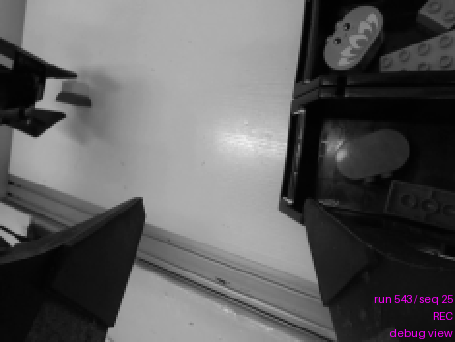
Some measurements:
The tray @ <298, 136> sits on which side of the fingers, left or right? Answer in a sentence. To line up with the tray @ <298, 136>, the gripper must shift right.
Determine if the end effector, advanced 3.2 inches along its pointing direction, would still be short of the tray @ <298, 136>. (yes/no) Yes
